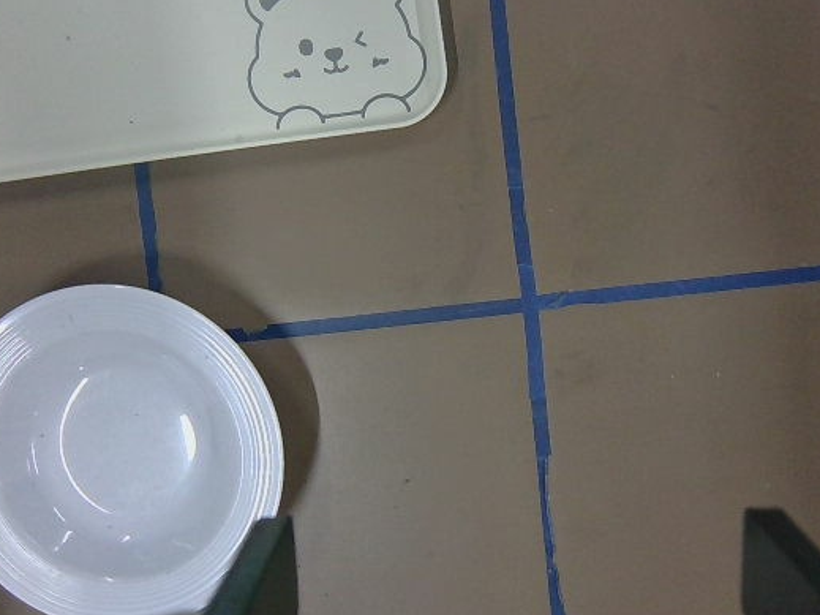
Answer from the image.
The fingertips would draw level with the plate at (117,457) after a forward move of 0.323 metres.
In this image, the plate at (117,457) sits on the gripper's left.
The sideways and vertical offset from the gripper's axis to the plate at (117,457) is 0.243 metres left and 0.109 metres down.
